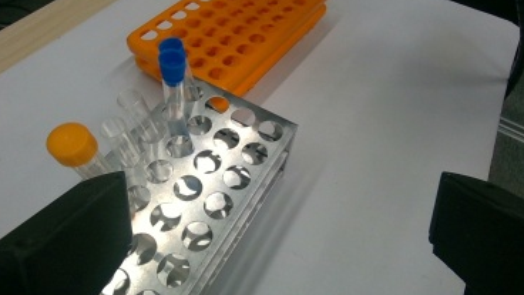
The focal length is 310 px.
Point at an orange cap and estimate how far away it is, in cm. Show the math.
Location: (70, 140)
Edges: (55, 127), (88, 160)
Size in the image = sqrt((88 - 55)**2 + (160 - 127)**2) = 47 px
Physical size ~ 2.2 cm
Depth = focal length * physical size / size in the image = 310 * 2.2 / 47 = 14.5 cm
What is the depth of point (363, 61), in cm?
38.7
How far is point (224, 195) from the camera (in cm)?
20.1
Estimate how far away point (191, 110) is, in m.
0.235
